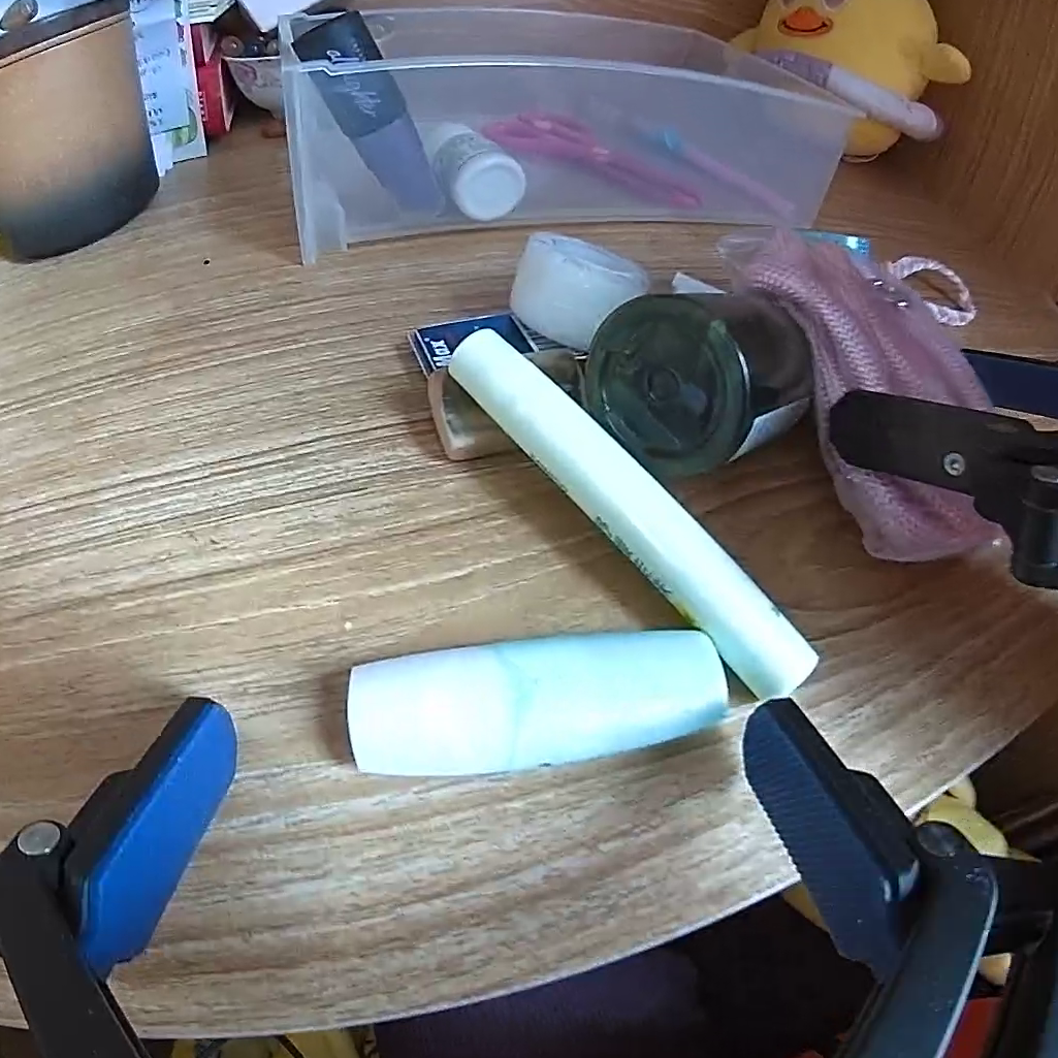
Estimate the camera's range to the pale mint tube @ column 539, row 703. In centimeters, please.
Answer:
About 11cm.
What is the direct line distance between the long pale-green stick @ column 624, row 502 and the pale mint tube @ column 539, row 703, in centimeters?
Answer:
About 5cm.
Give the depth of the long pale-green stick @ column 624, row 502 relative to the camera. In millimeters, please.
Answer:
About 130mm.
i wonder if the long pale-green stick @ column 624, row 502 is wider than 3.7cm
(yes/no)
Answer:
No.
